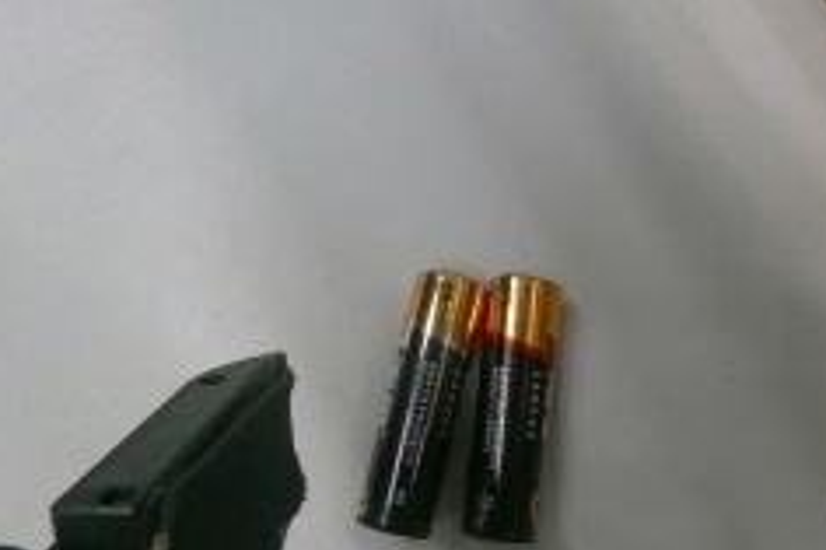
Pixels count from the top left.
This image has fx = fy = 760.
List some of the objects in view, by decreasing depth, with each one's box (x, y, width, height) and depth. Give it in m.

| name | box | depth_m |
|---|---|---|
| black and copper battery | [462, 277, 102, 266] | 0.143 |
| black and copper battery | [357, 270, 129, 269] | 0.137 |

